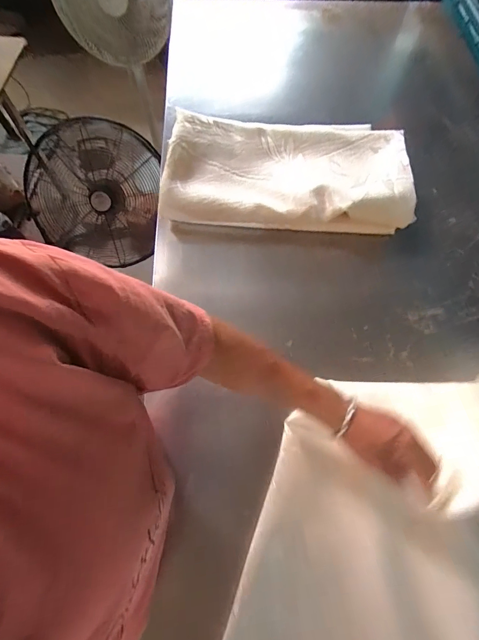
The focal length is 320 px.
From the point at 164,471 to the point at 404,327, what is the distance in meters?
0.485

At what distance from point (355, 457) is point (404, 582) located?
163mm

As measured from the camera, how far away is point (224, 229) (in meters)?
0.649

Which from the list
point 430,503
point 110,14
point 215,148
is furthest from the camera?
point 110,14

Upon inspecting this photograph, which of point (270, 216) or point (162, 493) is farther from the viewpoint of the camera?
point (270, 216)

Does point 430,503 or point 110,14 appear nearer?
point 430,503

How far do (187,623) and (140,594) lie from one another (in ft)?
1.001

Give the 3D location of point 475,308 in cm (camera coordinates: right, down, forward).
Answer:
(43.1, -2.1, 58.9)

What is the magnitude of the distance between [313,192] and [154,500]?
1.855 feet

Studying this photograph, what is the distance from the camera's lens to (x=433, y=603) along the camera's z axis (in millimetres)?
418

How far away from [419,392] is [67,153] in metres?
1.563

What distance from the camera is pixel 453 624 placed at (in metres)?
0.406

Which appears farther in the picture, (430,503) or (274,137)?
(274,137)

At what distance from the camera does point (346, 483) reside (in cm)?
46.0

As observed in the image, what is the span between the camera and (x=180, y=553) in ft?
1.714

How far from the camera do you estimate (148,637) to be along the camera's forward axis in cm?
46.1

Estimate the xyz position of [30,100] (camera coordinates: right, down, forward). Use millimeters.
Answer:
(-1338, -1403, 2065)

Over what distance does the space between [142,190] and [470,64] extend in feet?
3.793

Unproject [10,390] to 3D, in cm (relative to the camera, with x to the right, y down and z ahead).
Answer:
(-11.4, 3.5, 16.1)

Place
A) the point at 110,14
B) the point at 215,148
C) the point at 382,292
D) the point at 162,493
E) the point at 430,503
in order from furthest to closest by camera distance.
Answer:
1. the point at 110,14
2. the point at 215,148
3. the point at 382,292
4. the point at 430,503
5. the point at 162,493

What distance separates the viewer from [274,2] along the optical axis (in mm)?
1085

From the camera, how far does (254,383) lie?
1.229 ft

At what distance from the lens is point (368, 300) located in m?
0.603
